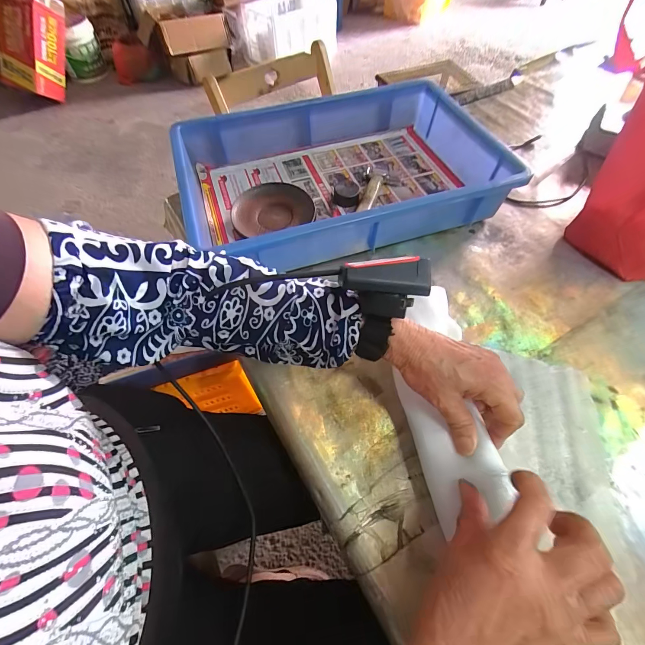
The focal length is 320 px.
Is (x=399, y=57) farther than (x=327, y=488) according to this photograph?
Yes

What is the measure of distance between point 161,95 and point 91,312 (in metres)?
2.094

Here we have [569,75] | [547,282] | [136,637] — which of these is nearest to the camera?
[136,637]

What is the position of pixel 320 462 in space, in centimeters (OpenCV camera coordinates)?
(-0.2, 13.4, 30.7)

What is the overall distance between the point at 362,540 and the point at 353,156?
54.7 centimetres

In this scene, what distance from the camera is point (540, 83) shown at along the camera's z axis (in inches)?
27.26

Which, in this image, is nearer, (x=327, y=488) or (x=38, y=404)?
(x=38, y=404)

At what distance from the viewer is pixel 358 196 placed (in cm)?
47.7

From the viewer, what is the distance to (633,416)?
32.2 cm

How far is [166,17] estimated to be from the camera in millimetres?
1630

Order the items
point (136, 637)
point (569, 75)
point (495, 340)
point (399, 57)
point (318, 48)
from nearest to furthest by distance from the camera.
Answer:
1. point (136, 637)
2. point (495, 340)
3. point (569, 75)
4. point (318, 48)
5. point (399, 57)

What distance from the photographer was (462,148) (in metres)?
0.494

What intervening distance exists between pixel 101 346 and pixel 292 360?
0.522 feet

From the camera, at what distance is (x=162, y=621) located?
0.325 m

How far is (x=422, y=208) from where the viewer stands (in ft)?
1.276

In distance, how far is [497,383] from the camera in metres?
0.252

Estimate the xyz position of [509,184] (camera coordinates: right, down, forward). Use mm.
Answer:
(233, -173, 401)

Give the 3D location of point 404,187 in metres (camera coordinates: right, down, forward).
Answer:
(0.131, -0.215, 0.513)

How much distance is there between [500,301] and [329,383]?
23.6 cm

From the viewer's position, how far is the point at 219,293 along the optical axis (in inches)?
9.97

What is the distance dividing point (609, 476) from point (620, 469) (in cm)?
1.3

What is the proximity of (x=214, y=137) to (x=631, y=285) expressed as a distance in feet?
2.035

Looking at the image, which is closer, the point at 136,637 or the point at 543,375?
the point at 136,637
